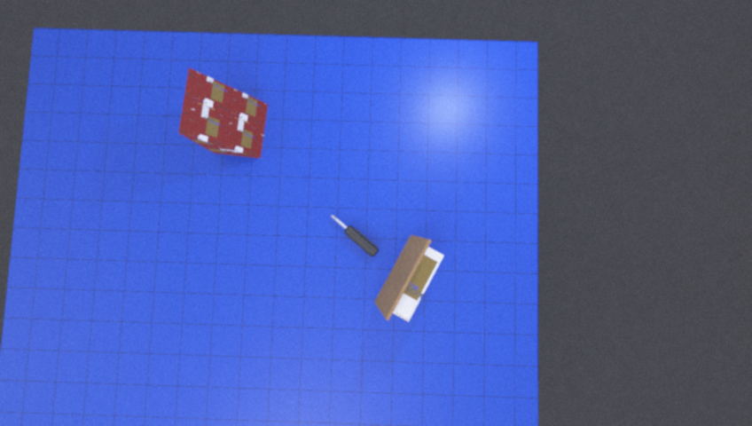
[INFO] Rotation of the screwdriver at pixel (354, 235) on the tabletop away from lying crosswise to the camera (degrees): 40°
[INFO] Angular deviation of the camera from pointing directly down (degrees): 5°
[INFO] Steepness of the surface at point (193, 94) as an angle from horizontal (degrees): 58°
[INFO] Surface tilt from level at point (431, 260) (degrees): 0°
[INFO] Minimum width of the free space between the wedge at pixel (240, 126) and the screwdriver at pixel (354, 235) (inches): 6.6 in
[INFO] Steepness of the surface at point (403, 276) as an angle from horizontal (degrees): 79°
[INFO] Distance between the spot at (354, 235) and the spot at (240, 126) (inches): 10.6 in
